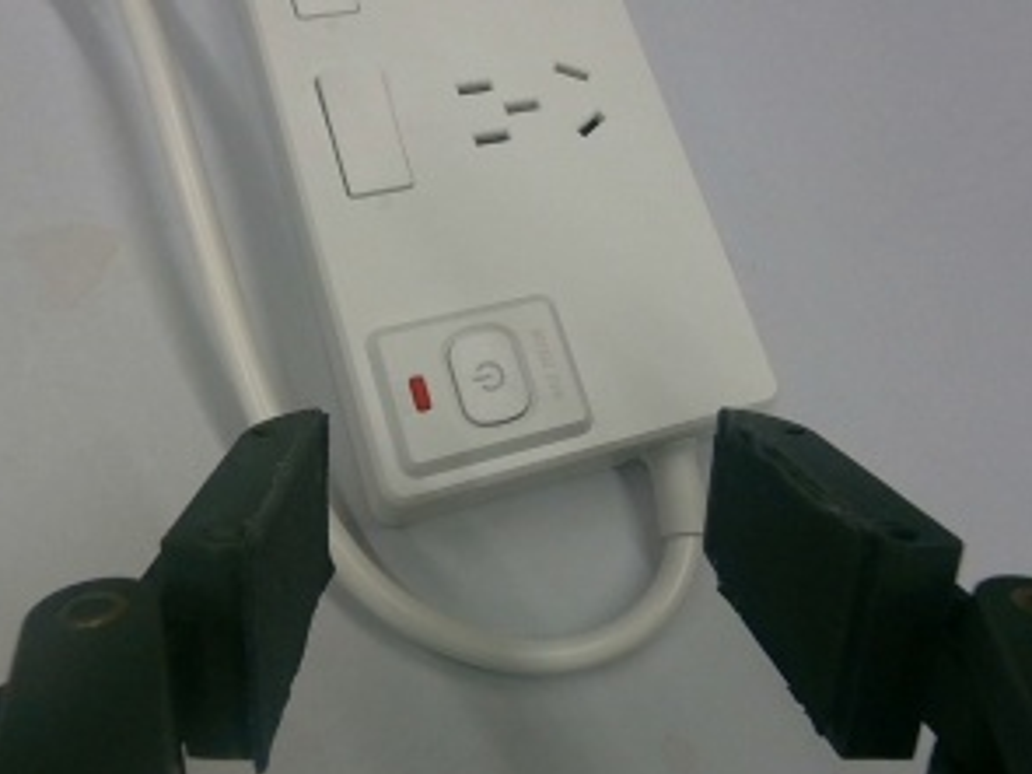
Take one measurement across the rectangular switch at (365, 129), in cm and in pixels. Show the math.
Actual size ≈ 1.3 cm
Edge pixels: (332, 139), (392, 122)
Size in the image = √((392 − 332)² + (139 − 122)²) = 62 px
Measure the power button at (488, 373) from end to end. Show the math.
Actual size ≈ 1.9 cm
Edge pixels: (478, 331), (501, 423)
Size in the image = √((501 − 478)² + (423 − 331)²) = 95 px
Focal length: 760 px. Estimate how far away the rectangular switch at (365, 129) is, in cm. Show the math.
Distance = focal length × actual size ÷ size in the image = 760 × 1.3 ÷ 62 = 15.9 cm
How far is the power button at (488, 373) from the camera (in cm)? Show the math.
Distance = focal length × actual size ÷ size in the image = 760 × 1.9 ÷ 95 = 15.2 cm
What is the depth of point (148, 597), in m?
0.066
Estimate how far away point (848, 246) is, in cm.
19.8
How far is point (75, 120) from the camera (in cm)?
17.4
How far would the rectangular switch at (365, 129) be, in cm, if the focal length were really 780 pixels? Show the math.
Distance = focal length × actual size ÷ size in the image = 780 × 1.3 ÷ 62 = 16.4 cm
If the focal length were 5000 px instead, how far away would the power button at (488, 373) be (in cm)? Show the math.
Distance = focal length × actual size ÷ size in the image = 5000 × 1.9 ÷ 95 = 100.0 cm
